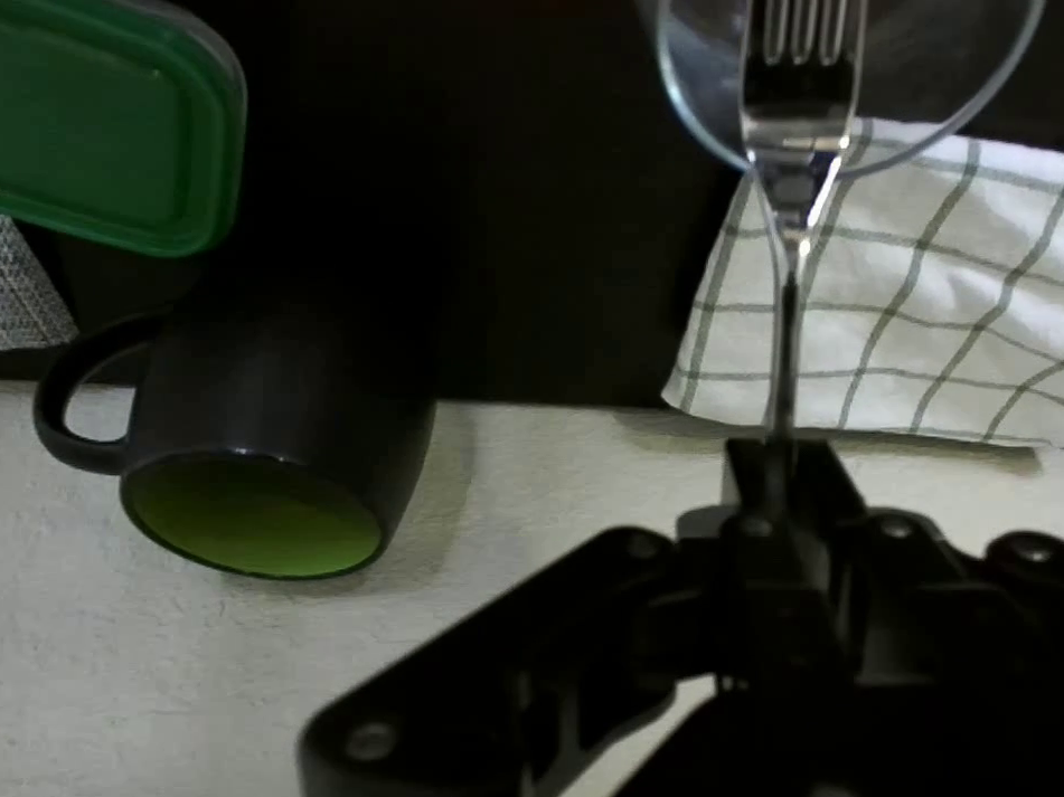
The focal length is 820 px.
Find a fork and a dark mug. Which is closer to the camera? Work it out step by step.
Fork: at (802, 46), depth ~ 15.5 cm
Dark mug: at (270, 448), depth ~ 25.7 cm
Depths: 15.5 < 25.7
Closer to the camera: fork
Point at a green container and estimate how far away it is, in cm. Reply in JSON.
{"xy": [76, 96], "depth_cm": 23.9}
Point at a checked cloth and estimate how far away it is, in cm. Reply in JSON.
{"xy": [1036, 277], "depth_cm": 32.1}
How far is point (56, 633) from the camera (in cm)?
32.4
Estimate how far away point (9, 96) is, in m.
0.239
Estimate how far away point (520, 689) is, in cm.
9.2
